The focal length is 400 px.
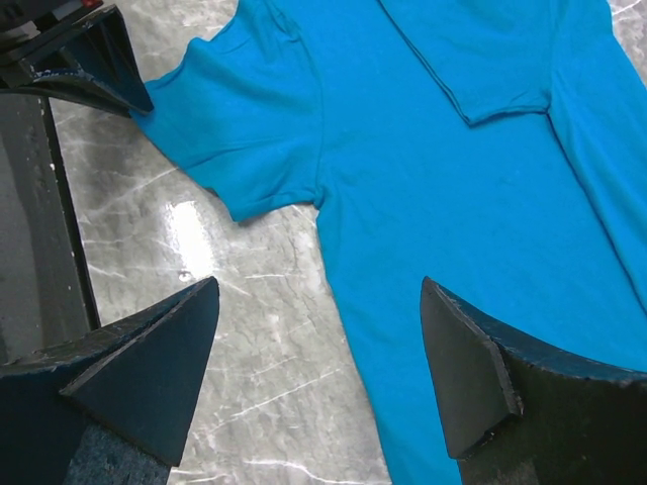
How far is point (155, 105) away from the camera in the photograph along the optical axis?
0.345 m

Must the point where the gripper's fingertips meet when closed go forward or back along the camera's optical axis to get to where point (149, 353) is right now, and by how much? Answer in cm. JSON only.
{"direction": "back", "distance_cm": 5.5}

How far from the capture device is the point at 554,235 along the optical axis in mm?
336

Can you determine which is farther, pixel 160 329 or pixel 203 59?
pixel 203 59

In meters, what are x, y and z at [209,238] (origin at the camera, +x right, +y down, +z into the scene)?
(-0.100, -0.001, 0.327)

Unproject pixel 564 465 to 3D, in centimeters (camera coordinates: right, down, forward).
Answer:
(3.6, 3.5, 6.1)

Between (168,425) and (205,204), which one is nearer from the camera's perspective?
(168,425)

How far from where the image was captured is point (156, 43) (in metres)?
0.359

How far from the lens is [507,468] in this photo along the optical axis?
7.6cm

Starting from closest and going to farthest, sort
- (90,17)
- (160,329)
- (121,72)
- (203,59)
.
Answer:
(160,329)
(90,17)
(121,72)
(203,59)

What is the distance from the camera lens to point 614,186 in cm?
34.2

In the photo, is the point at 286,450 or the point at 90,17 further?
the point at 286,450

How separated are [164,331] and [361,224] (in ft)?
0.793

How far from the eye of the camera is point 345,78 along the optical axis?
357 millimetres

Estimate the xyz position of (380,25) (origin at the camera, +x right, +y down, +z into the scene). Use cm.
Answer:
(4.6, -20.0, 36.7)

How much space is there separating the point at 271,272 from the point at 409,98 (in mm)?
196

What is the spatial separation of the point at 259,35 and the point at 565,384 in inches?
15.03

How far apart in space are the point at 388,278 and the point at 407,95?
16.5cm

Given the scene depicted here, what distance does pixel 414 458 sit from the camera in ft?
0.984

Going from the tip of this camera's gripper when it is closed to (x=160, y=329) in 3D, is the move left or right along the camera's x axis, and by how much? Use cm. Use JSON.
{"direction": "left", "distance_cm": 3.8}

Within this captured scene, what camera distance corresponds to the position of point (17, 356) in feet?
0.997

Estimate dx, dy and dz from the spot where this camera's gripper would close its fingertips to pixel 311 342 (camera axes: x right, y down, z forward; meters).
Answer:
(-0.010, 0.062, 0.165)

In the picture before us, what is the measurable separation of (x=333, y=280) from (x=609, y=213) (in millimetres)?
244

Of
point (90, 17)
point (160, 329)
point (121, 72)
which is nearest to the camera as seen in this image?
point (160, 329)

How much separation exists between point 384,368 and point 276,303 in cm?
9.9

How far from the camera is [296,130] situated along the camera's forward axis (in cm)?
34.5

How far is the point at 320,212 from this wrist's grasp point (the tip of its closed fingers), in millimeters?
188
